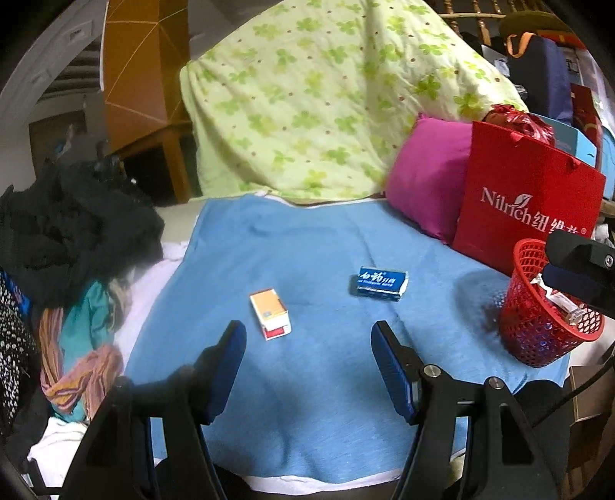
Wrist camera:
The small orange-and-white box near 270,314 lies at roughly 37.0 centimeters from the camera.
The blue towel near 315,369 is at a depth of 32.5 centimeters.
The magenta pillow near 427,181 is at a depth of 55.3 centimeters.
Measured from the camera, the closer of point 369,314 and the green floral quilt near 327,96 is point 369,314.
The distance of the small orange-and-white box near 270,314 from the blue-and-white carton near 379,283 is about 19.5 centimeters.
Of the blue-and-white carton near 379,283 and point 163,137, the one farther from the camera is point 163,137.
